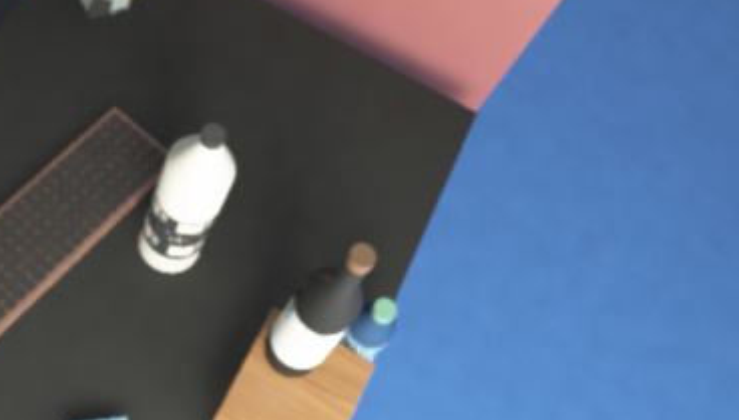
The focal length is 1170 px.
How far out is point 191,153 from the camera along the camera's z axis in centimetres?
143.2

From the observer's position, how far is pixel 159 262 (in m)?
1.63

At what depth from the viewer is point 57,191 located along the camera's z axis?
163.1cm

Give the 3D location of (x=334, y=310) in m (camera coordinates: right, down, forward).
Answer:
(-0.041, 0.117, 1.375)

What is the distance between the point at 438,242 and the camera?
276.5cm

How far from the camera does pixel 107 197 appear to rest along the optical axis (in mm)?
1652

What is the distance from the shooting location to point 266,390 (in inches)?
60.02

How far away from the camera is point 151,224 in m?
1.57

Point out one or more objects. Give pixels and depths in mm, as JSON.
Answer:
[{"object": "bottle", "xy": [318, 314], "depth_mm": 1383}, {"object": "keyboard", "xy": [37, 234], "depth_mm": 1591}]

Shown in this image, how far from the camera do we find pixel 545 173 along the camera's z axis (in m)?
2.96
